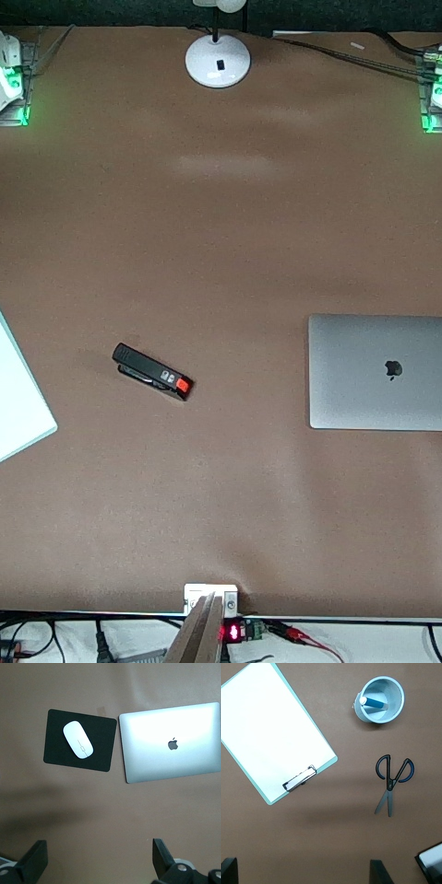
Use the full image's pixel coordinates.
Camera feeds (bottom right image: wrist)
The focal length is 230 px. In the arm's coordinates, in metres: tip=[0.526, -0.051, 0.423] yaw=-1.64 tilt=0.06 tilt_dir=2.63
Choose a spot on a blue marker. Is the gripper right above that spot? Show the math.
Blue marker: pixel (376, 703)
Where the gripper would land: (319, 778)
Offset right in the picture ≈ 0.125 m
Offset up in the picture ≈ 0.173 m
Picture right, in the arm's axes = (cos(yaw), sin(yaw)) = (cos(-1.64), sin(-1.64)) = (-0.069, -0.998)
Picture up, in the arm's axes = (-sin(yaw), cos(yaw)) = (0.998, -0.069)
Move = offset right · picture right + offset up · picture up = 0.125 · (-0.069, -0.998) + 0.173 · (0.998, -0.069) = (0.164, -0.137) m
Target = tip + move = (0.526, -0.051) + (0.164, -0.137) = (0.690, -0.188) m
Length of the move = √(0.164² + (-0.137)²) = 0.214 m
Lined up (within 0.02 m)? 0.214 ≥ 0.02, so no
